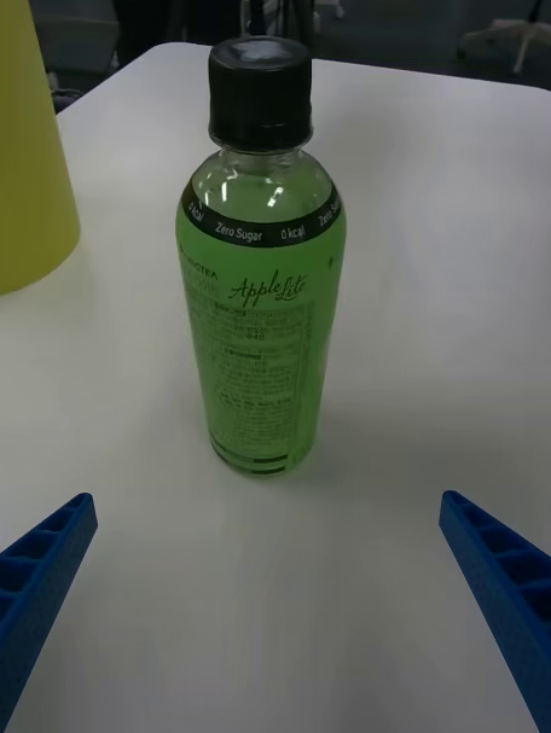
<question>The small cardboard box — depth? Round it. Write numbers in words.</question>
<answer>no small cardboard box in this image</answer>
